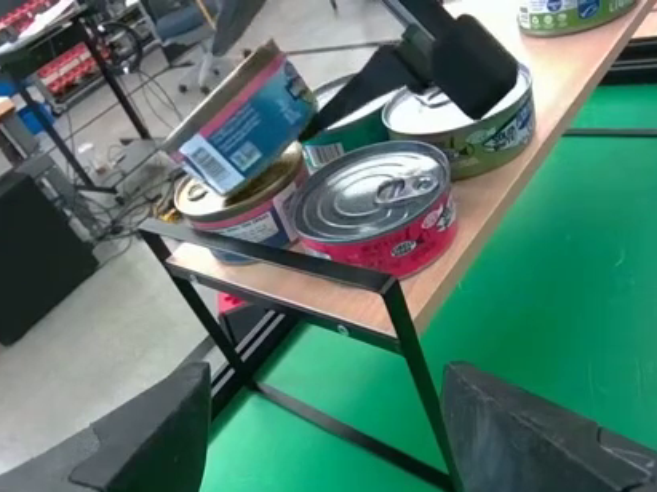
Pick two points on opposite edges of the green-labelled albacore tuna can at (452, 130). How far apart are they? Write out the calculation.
Physical size ≈ 7.0 cm
Edge pixels: (407, 139), (534, 114)
Size in pixels = √((534 − 407)² + (139 − 114)²) = 129 px
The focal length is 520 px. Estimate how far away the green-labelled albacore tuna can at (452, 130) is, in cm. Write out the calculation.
Depth = focal length × physical size ÷ size in pixels = 520 × 7.0 ÷ 129 = 28.2 cm
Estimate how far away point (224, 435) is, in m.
0.425
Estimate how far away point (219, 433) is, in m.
0.427
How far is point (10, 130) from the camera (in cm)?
254.7
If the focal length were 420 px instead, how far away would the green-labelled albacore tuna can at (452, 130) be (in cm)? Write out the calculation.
Depth = focal length × physical size ÷ size in pixels = 420 × 7.0 ÷ 129 = 22.8 cm
